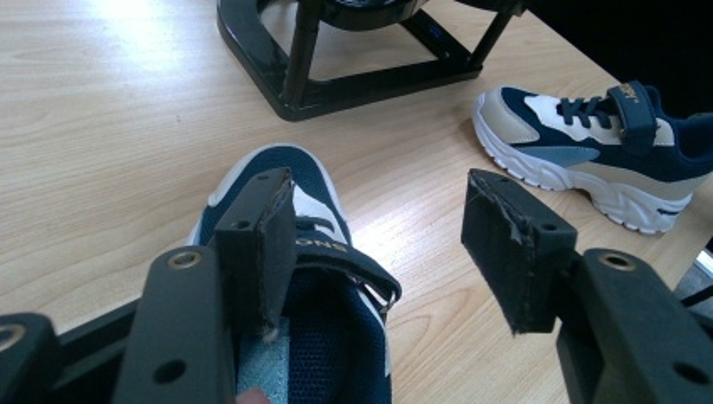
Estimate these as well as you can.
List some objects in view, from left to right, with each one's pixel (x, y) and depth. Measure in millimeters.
- black metal stand: [281, 78]; 303 mm
- navy blue sneaker: [330, 345]; 138 mm
- navy blue sneaker: [641, 165]; 310 mm

